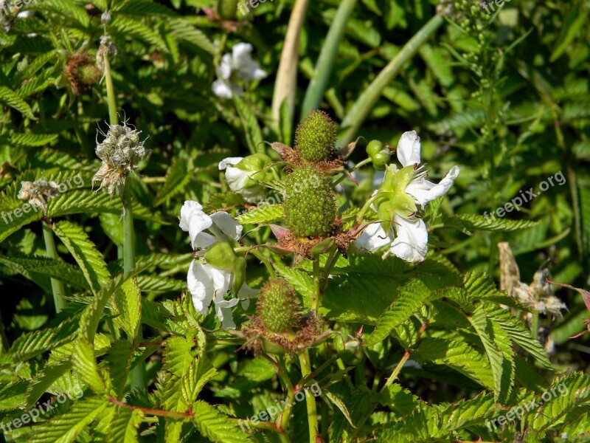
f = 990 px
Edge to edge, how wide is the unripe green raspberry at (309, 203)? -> 15 millimeters
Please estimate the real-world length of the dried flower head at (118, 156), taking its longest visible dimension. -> 23 millimeters
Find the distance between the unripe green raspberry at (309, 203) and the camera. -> 287 millimeters
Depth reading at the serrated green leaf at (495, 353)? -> 296 millimeters
